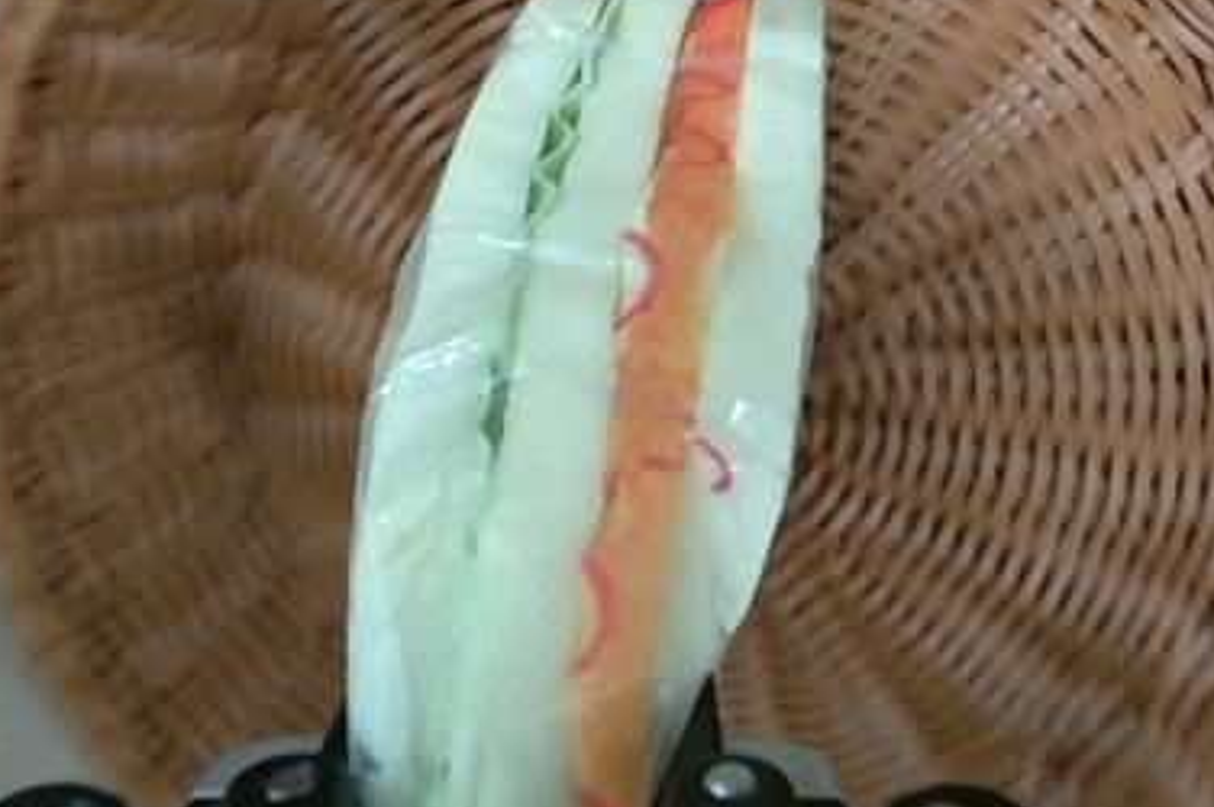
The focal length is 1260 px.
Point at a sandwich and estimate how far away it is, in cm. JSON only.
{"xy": [589, 459], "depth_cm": 14.1}
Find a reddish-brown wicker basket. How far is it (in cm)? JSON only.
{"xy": [1154, 298], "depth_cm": 23.7}
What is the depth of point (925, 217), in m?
0.24
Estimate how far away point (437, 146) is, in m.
0.26
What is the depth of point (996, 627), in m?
0.26
